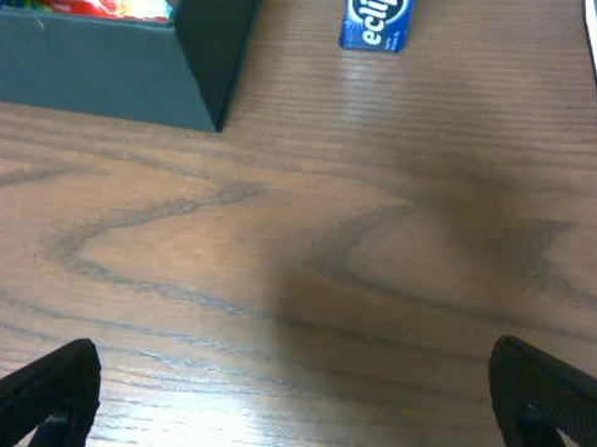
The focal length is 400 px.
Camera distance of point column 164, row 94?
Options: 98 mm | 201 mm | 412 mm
201 mm

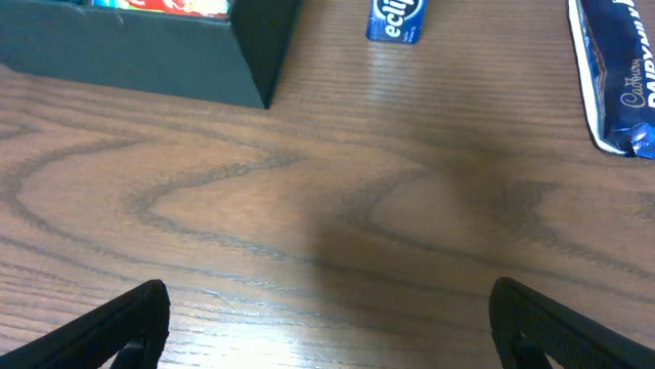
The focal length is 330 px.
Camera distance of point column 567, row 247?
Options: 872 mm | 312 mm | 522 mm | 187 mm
187 mm

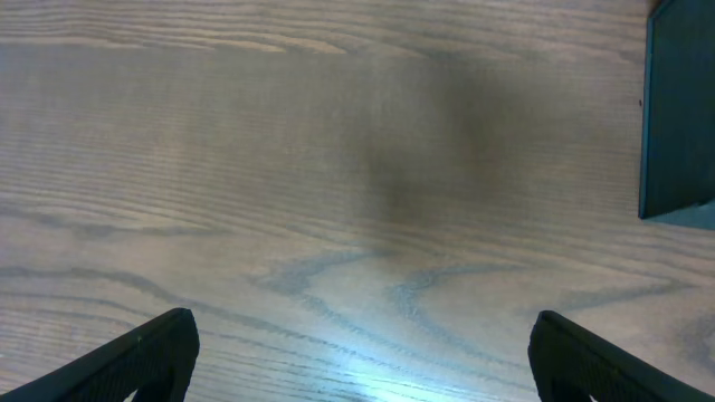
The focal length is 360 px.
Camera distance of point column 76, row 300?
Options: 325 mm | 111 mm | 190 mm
325 mm

